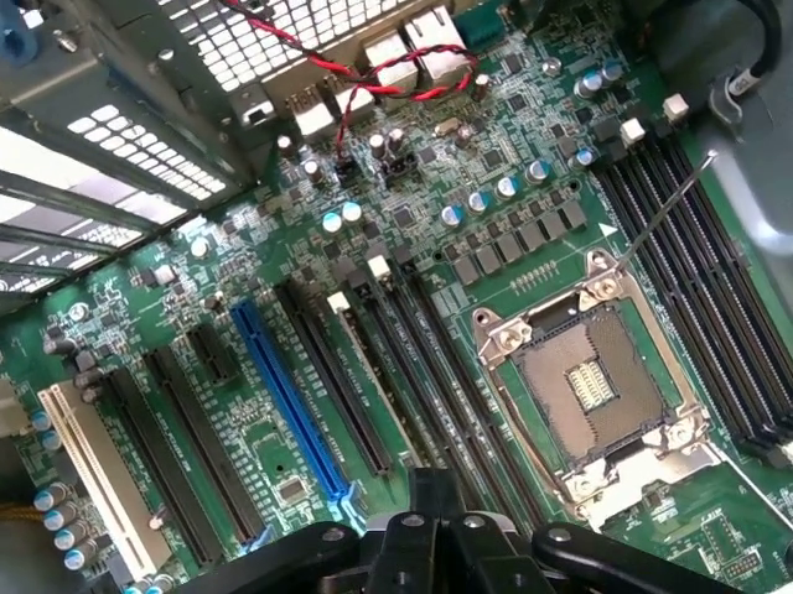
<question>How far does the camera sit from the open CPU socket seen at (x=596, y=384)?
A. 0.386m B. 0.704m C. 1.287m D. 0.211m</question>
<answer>D</answer>
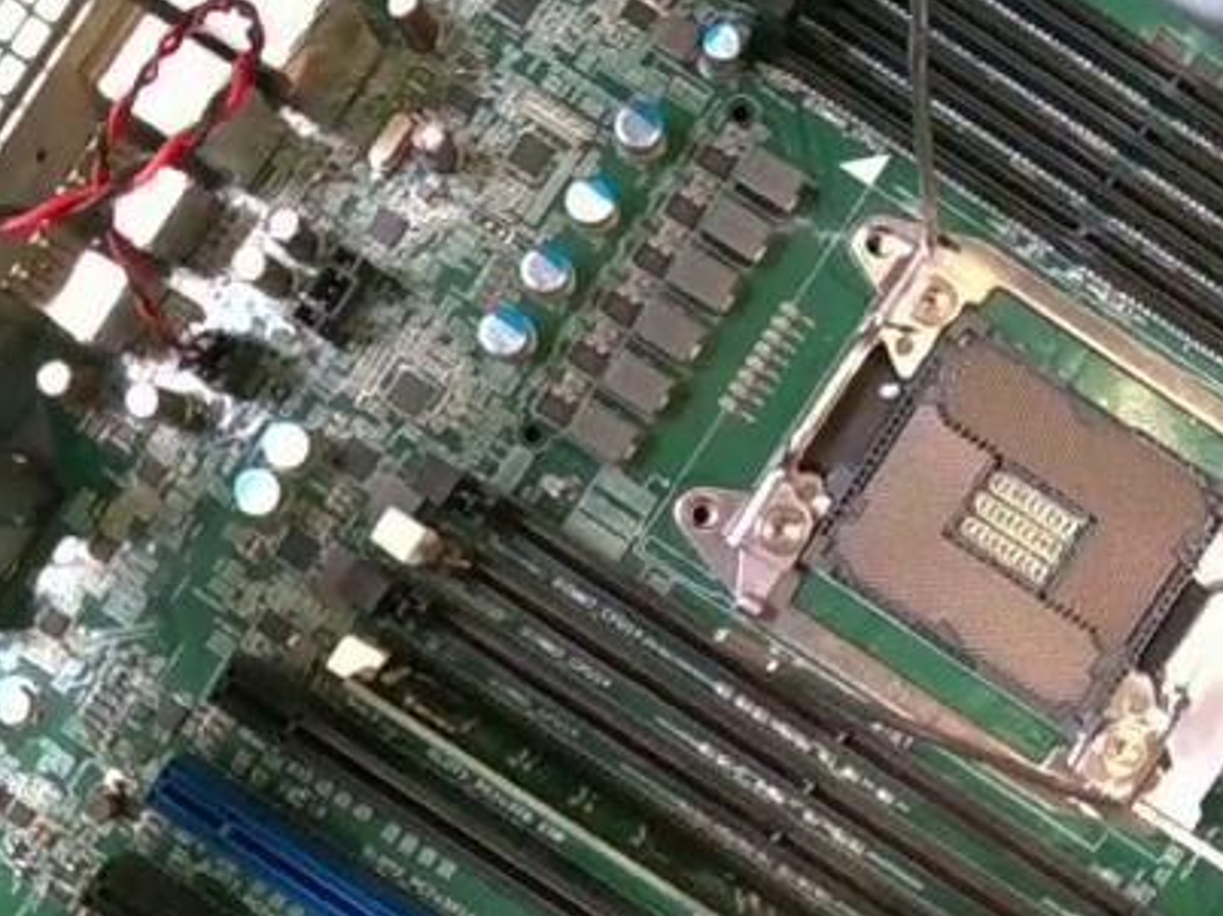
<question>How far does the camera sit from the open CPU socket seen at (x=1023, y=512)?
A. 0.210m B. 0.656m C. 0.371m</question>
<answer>A</answer>
